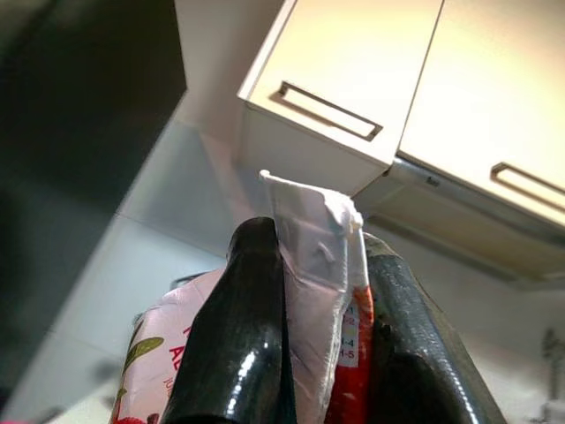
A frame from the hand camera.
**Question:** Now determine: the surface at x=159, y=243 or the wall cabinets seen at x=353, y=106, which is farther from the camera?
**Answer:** The surface at x=159, y=243

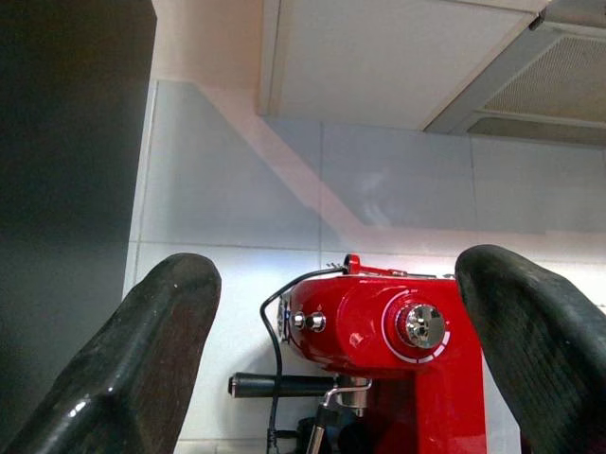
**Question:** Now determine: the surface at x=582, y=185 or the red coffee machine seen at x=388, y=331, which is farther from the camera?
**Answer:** The surface at x=582, y=185

